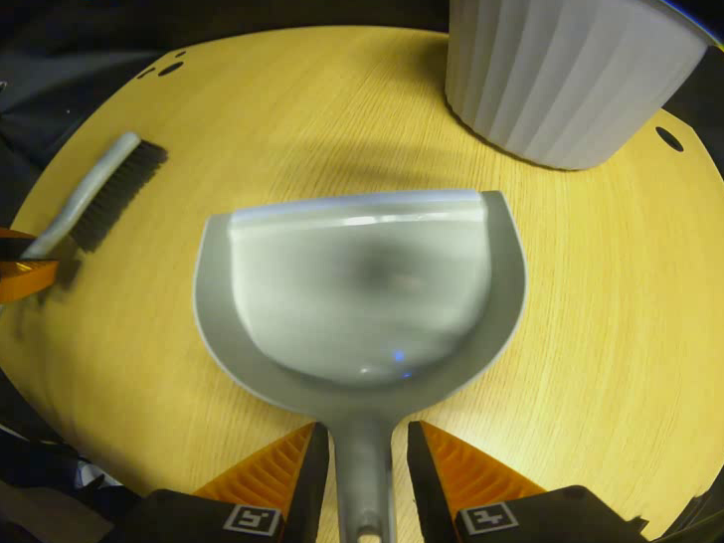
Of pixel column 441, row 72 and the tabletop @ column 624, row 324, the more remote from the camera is pixel column 441, row 72.
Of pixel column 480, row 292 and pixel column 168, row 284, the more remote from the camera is pixel column 168, row 284.
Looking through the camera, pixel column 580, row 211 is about 7.8 inches away.
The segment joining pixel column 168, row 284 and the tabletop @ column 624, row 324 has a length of 13.1 inches.
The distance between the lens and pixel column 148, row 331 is 7.7 inches.
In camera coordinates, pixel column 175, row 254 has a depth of 8.5 inches.
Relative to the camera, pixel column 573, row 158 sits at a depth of 7.3 inches.
